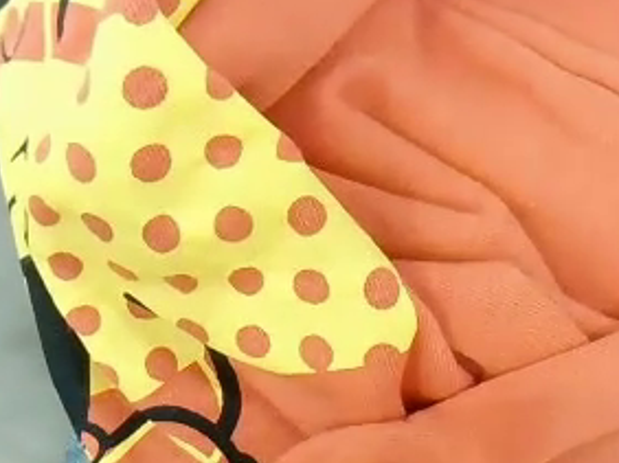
The surface at (268, 152) has a depth from the camera of one hundred twenty-seven millimetres.
A straight line from the surface at (505, 34) to the surface at (268, 152) would be fifty-six millimetres long.
The scene depth at the surface at (18, 150) is one hundred forty-one millimetres.
The range from the camera to the surface at (464, 152) is one hundred forty-two millimetres.
